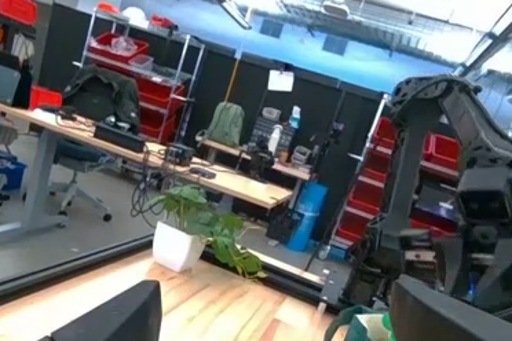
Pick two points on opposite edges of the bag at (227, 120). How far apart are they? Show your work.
Real size ~ 36.3 cm
Edges: (221, 142), (233, 104)
Apparent size = sqrt((233 - 221)**2 + (142 - 104)**2) = 40 px
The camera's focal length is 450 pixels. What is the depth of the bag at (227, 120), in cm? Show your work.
Depth = focal length * real size / apparent size = 450 * 36.3 / 40 = 408.4 cm
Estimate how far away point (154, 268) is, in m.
0.703
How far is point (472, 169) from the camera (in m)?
0.469
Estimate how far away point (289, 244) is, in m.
3.670
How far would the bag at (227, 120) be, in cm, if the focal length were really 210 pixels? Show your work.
Depth = focal length * real size / apparent size = 210 * 36.3 / 40 = 190.6 cm
